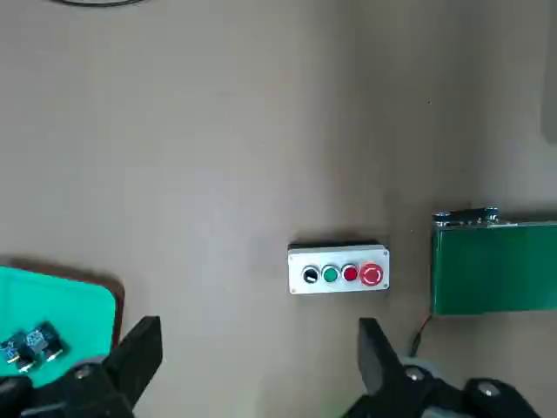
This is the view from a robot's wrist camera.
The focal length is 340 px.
[request] From where this photo was taken, how far away is the point at column 314, row 387?
A: 39 centimeters
B: 210 centimeters
C: 68 centimeters
D: 120 centimeters
[reply] C
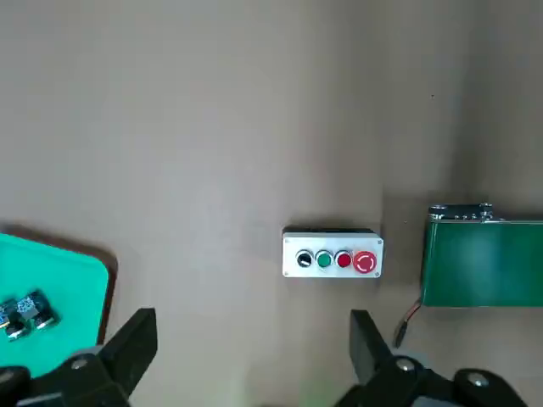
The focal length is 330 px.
[request] From where this photo was taken, how far away is the point at column 25, row 332?
A: 129 centimeters
B: 65 centimeters
[reply] B
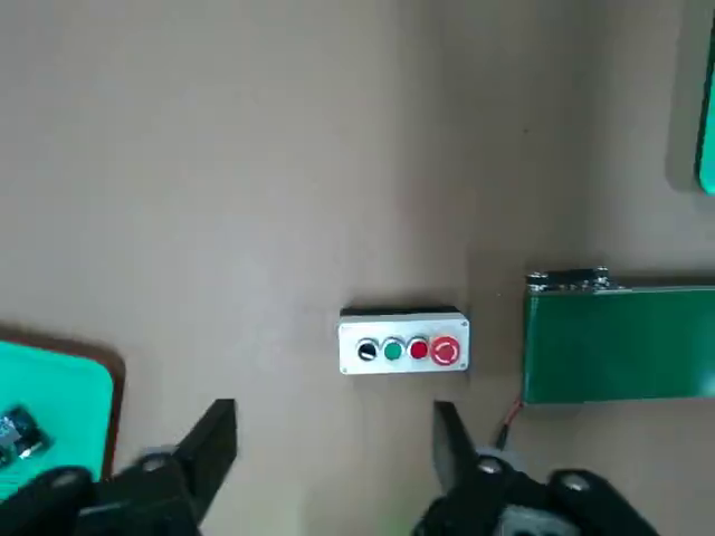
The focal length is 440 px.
[request] From where this photo was taken, how far away is the control box at pixel column 402, row 341?
A: 22 centimeters
B: 36 centimeters
C: 56 centimeters
D: 14 centimeters
[reply] C
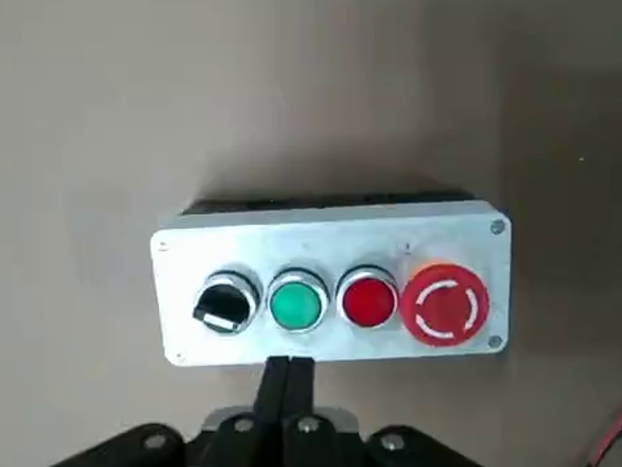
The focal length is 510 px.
[request] From where this photo was taken, how far away is the red button at pixel column 368, row 297?
A: 74 centimeters
B: 23 centimeters
C: 13 centimeters
D: 42 centimeters
[reply] B
